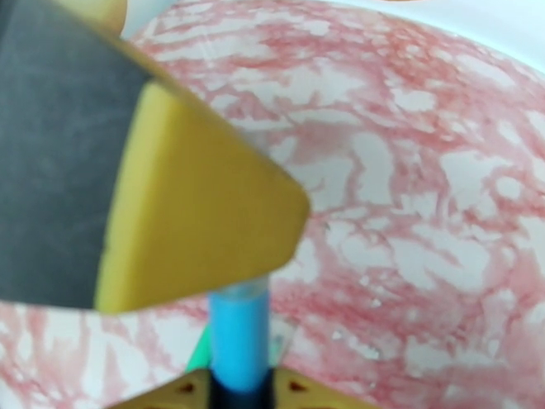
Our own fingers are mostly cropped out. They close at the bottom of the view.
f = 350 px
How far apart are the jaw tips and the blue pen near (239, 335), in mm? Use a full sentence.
Measured at the fingertips, my distance to the blue pen near (239, 335) is 27 mm.
